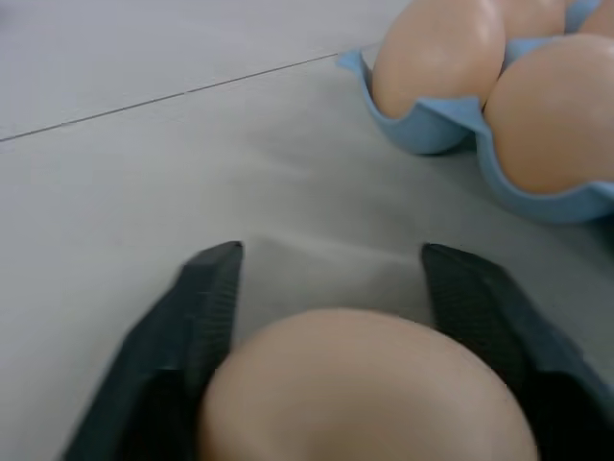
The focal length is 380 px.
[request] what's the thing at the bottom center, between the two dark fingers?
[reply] It looks like a light brown egg.
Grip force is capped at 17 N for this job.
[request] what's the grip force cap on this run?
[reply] 17 N
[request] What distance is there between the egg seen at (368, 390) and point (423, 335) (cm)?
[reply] 1.3 centimeters
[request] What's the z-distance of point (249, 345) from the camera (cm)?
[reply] 6.6 centimeters
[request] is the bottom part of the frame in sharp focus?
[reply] No, it's blurry.
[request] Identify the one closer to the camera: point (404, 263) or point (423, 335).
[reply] point (423, 335)
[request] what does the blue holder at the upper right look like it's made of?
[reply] It looks like molded plastic or pulp.
